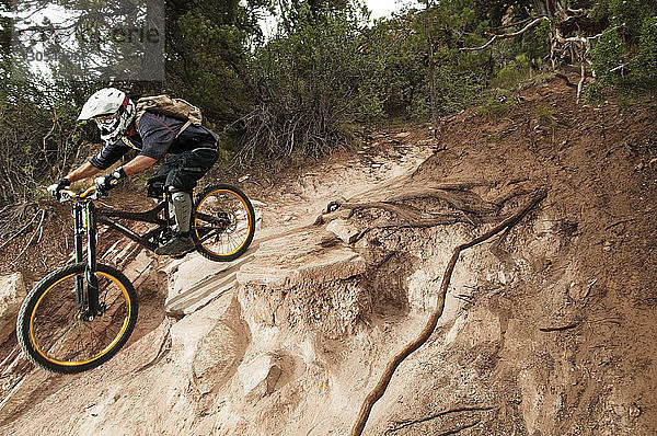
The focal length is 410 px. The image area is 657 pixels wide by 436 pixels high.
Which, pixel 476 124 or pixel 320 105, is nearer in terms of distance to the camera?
pixel 476 124

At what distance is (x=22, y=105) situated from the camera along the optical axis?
19.0 ft

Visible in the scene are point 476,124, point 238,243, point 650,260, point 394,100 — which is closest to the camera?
point 650,260

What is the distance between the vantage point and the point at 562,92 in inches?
219

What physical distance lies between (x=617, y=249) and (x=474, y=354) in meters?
1.28

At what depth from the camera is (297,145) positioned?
6.96 meters

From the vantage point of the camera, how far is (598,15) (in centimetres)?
468

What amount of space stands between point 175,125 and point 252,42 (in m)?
4.29

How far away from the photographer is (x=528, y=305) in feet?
9.27

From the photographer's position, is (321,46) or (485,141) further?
(321,46)

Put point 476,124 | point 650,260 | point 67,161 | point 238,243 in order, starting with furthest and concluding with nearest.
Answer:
point 67,161 → point 476,124 → point 238,243 → point 650,260

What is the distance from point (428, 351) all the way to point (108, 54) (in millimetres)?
5603

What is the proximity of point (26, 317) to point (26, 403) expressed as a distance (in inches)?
51.1

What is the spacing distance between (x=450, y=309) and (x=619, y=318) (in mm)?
1010

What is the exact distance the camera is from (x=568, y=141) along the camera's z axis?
3.93 m

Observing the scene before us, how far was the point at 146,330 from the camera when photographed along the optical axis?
12.5 ft

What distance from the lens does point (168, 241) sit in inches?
136

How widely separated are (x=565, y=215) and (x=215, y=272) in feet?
10.1

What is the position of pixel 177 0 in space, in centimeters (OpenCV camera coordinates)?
(-227, -328, 613)

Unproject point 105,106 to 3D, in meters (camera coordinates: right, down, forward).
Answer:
(-1.66, -0.83, 3.03)

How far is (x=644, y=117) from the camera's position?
144 inches

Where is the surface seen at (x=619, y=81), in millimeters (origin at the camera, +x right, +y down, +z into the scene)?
(2197, -1030, 3070)

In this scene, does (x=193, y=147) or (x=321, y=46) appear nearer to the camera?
(x=193, y=147)
